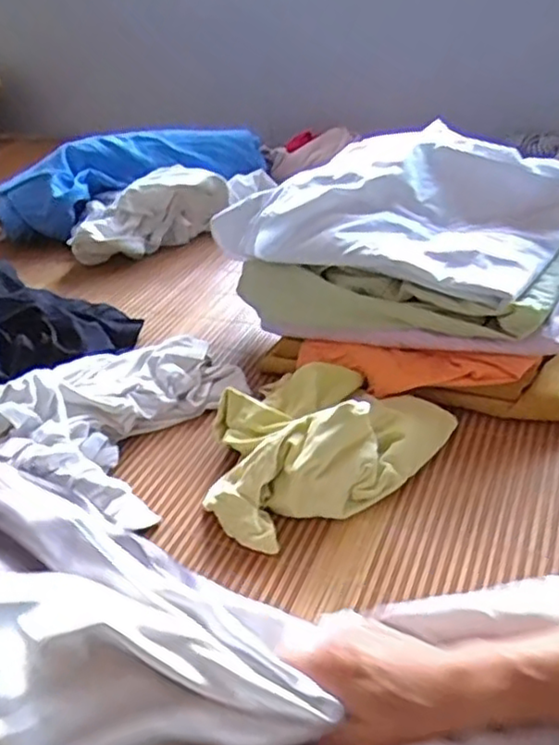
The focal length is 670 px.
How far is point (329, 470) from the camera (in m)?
0.564
